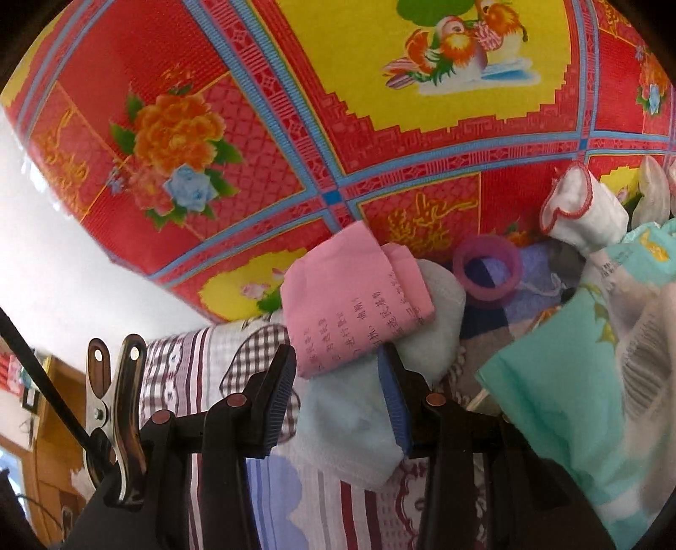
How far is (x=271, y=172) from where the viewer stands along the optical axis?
0.091 m

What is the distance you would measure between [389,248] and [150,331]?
244 millimetres

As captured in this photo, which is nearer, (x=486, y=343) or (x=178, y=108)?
(x=178, y=108)

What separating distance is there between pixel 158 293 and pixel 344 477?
16.7 centimetres

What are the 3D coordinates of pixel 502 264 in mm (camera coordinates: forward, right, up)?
(135, 99, 12)

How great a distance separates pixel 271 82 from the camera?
6.1cm

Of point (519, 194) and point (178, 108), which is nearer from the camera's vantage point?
point (178, 108)

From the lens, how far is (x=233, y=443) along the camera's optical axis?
5.7 cm

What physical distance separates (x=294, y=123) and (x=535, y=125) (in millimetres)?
96

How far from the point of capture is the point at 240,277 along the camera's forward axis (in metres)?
0.144

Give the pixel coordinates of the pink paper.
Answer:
[355, 297]

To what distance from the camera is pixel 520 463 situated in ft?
0.147

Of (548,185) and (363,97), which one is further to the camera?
(548,185)

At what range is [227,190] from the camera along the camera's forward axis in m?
0.095

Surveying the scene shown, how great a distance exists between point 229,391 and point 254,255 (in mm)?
108

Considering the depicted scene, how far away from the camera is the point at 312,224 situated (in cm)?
11.7

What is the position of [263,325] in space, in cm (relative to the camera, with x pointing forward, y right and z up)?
(18.6, -5.5, -3.1)

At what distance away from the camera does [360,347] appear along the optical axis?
0.113m
